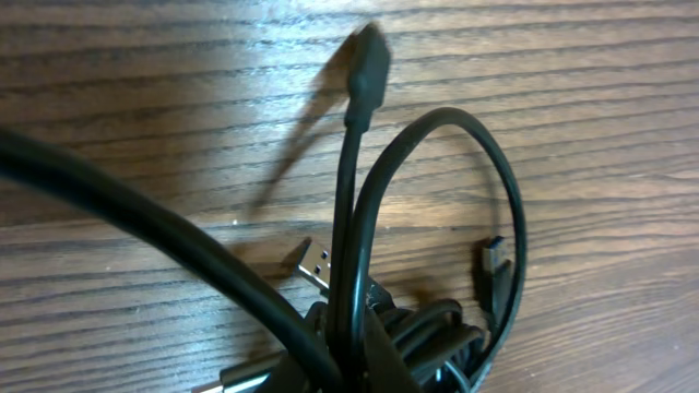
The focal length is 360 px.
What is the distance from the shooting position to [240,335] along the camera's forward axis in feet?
0.408

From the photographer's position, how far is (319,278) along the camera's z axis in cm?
12.6

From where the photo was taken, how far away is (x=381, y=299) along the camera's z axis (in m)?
0.137

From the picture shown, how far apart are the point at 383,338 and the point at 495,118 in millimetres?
101

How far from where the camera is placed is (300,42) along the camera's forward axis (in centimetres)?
10.2

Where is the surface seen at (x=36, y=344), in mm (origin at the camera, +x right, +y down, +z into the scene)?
(-90, 42, 101)

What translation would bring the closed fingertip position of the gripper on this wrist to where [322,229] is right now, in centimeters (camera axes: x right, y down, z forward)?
(-0.9, -2.2, 2.8)

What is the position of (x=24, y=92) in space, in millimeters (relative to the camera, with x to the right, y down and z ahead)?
(-77, -25, 83)

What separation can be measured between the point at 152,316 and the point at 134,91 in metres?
0.068

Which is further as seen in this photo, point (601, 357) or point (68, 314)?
point (601, 357)

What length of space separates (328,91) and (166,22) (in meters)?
0.046

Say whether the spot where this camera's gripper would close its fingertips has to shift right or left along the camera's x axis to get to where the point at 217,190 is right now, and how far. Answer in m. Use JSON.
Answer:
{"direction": "left", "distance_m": 0.039}

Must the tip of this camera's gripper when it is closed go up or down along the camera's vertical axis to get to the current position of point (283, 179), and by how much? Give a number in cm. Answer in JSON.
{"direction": "up", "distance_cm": 3.9}

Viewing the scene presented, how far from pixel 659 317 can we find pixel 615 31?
0.207 meters

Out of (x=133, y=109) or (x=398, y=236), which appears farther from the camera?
(x=398, y=236)

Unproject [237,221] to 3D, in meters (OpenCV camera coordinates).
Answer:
(-0.036, 0.008, 0.111)

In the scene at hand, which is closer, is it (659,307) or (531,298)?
(531,298)

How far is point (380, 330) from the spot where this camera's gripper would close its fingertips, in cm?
2.1

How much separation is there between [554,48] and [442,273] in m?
0.100

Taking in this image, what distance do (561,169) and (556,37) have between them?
5.7 centimetres

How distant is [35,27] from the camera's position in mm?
80

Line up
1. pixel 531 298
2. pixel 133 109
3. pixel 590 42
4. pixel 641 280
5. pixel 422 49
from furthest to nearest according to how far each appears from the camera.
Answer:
pixel 641 280, pixel 531 298, pixel 590 42, pixel 422 49, pixel 133 109

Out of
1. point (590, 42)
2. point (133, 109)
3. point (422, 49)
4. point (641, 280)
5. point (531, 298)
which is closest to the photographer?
point (133, 109)

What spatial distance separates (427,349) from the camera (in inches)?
4.79

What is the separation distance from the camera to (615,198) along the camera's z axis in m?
0.182

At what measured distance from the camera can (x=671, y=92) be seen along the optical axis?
0.567 ft

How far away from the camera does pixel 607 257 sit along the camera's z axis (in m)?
0.197
